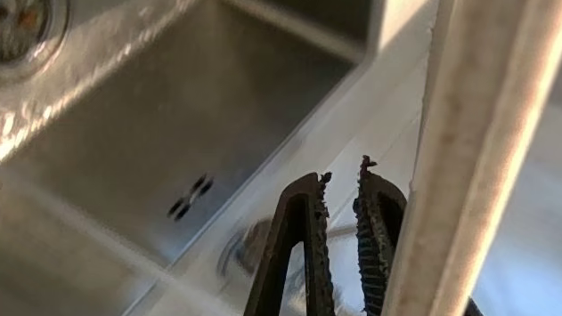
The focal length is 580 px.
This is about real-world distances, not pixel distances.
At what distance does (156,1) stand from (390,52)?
10.24 inches

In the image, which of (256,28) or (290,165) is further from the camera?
(256,28)

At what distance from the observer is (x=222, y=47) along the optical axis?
24.94 inches

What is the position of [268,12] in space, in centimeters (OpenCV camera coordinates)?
(-1.4, -16.0, 65.8)

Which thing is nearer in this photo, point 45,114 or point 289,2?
point 45,114

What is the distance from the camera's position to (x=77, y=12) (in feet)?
1.793

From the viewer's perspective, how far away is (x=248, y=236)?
524mm

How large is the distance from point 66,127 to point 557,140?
1.850 ft

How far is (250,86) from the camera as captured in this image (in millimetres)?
604

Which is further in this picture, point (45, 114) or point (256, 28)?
point (256, 28)

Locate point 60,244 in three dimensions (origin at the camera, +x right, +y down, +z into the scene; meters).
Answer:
(-0.190, 0.075, 0.492)

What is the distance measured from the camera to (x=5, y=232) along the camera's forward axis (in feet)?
1.627

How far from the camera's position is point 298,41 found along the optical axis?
644 millimetres

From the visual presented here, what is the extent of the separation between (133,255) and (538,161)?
480 mm

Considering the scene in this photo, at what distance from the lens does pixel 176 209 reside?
51.7 centimetres

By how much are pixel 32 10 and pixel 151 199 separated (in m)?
0.190

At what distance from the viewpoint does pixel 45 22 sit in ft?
1.718
